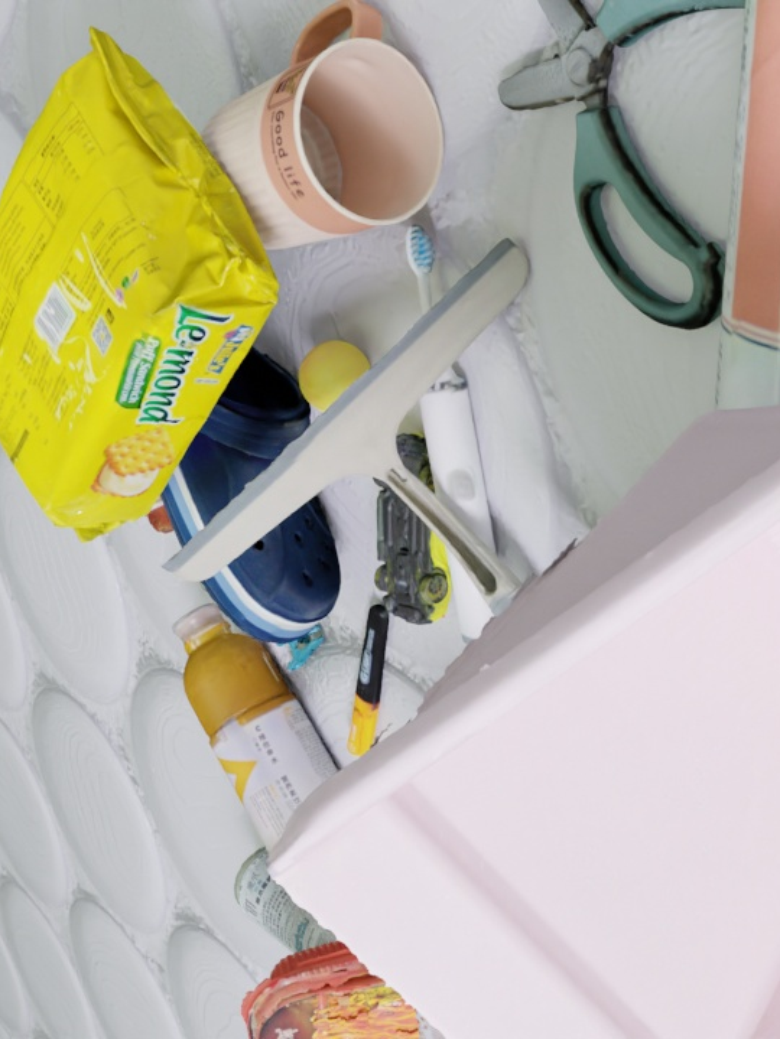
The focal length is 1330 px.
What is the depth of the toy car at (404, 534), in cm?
72.3
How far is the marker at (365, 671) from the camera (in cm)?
83.5
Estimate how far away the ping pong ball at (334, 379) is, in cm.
73.0
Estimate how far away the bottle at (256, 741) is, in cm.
91.7
